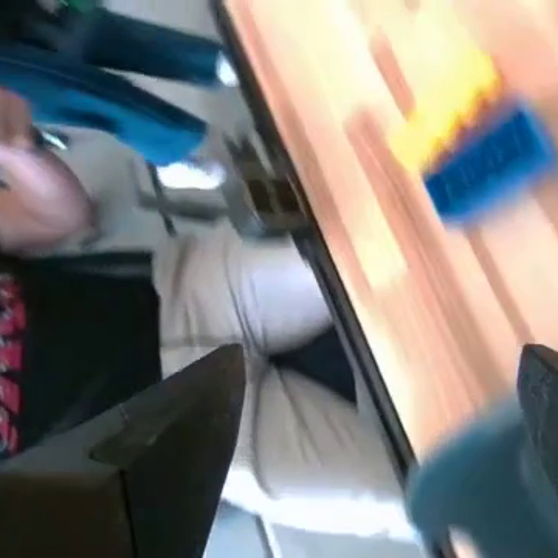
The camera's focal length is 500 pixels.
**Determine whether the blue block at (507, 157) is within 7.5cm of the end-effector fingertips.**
no

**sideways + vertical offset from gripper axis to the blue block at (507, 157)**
right by 7.2cm / up by 2.7cm

